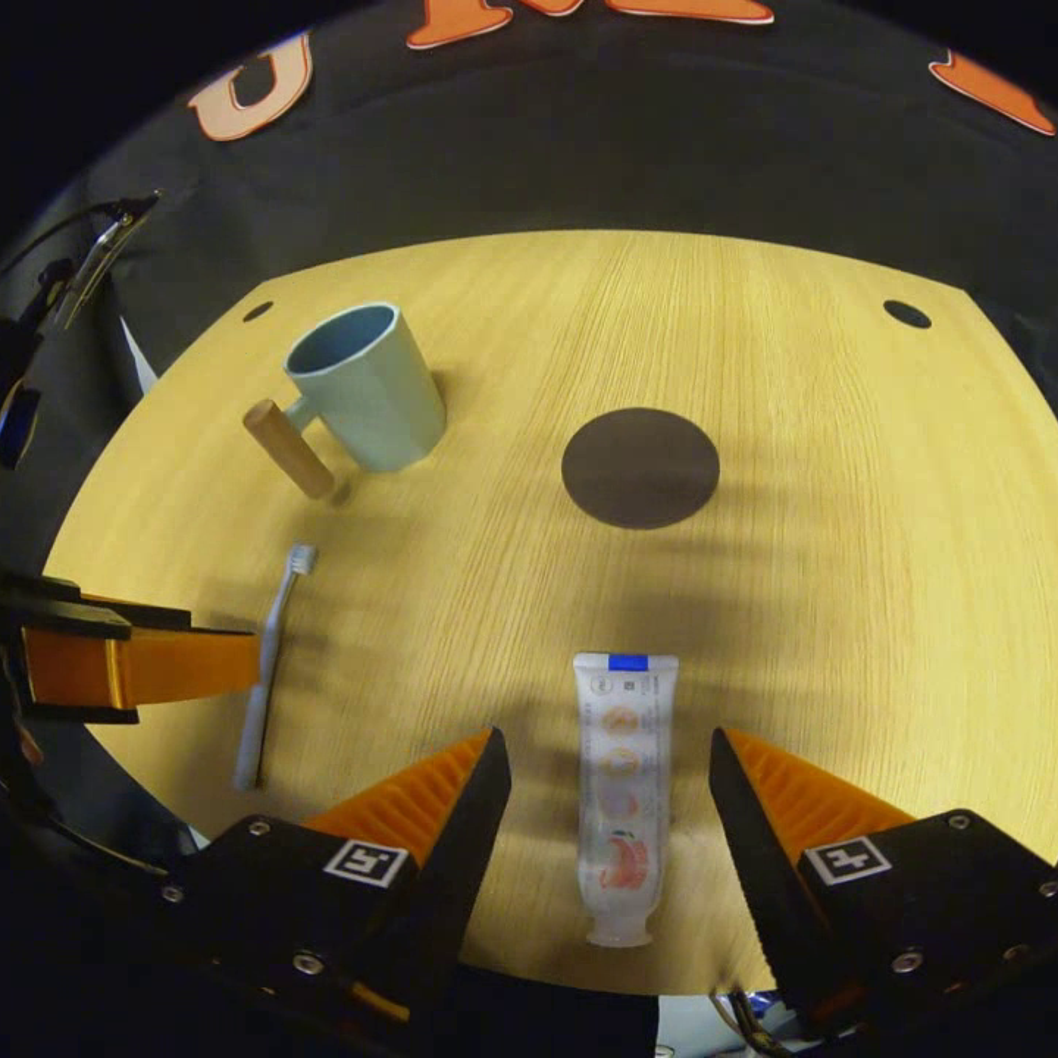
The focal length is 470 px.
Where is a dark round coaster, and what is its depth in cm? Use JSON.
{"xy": [639, 468], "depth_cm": 24.1}
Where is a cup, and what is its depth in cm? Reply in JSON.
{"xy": [353, 362], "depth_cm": 18.1}
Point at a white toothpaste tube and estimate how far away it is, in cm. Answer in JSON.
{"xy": [628, 681], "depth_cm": 18.2}
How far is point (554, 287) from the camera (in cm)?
36.1
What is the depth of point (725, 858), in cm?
14.3
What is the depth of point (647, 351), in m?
0.297
